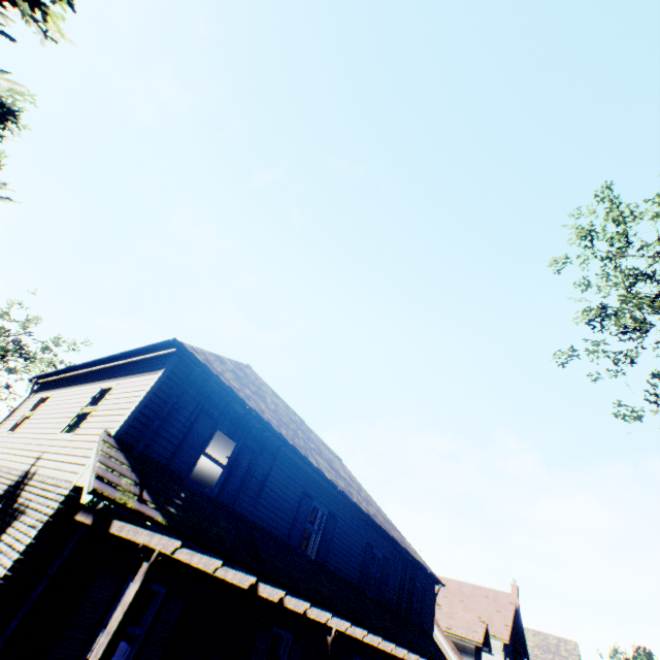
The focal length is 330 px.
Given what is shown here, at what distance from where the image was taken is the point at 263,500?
9898mm

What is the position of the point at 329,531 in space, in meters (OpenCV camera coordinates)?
(-0.02, 7.39, 12.10)

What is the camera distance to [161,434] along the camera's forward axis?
7.77 m

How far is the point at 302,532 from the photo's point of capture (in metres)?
11.0

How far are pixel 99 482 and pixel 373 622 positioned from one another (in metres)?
11.3

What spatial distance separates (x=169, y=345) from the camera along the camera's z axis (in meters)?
8.12

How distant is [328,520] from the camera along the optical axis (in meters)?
12.2

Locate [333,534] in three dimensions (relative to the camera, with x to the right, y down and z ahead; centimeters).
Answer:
(13, 764, 1231)

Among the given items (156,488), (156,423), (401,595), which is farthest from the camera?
(401,595)

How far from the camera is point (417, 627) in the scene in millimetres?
16062

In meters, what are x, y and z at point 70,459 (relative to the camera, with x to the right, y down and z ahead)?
(-5.65, 2.82, 7.19)

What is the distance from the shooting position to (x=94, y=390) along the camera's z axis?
977 centimetres

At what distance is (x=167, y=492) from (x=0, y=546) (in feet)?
9.19

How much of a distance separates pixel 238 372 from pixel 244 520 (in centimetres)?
503

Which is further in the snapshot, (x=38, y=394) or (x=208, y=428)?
(x=38, y=394)

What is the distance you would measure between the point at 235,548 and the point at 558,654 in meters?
55.8

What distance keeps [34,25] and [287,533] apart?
1262 centimetres

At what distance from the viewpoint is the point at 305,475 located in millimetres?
11594

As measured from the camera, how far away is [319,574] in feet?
35.2

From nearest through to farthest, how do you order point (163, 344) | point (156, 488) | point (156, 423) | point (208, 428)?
point (156, 488)
point (156, 423)
point (163, 344)
point (208, 428)

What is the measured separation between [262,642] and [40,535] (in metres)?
6.75

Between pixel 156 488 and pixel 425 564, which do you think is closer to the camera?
pixel 156 488
